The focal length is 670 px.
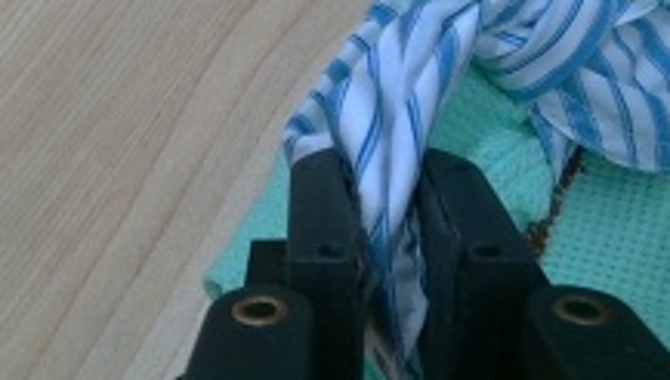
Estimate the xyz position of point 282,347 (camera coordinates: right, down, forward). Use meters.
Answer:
(-0.005, 0.015, 0.065)

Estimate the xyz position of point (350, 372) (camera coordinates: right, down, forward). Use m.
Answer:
(0.002, 0.020, 0.076)

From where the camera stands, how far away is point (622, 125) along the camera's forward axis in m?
0.114

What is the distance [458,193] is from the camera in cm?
8.5

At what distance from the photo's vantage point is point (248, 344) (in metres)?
0.066

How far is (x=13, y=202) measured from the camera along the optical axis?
176 mm

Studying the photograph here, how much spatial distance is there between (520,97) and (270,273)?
0.051 meters

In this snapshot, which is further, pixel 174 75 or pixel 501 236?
pixel 174 75

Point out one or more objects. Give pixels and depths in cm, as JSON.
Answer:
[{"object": "knot", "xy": [517, 29], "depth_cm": 9.6}]

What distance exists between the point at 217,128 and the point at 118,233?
0.123 feet

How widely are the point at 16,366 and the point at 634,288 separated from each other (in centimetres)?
14.8

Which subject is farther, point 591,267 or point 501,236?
point 591,267

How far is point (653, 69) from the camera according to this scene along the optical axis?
114mm

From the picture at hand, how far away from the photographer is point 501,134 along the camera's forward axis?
11.2cm

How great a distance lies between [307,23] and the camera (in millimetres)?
186

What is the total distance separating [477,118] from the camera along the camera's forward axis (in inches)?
4.15

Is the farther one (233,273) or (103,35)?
(103,35)

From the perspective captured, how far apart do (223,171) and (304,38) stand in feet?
0.143
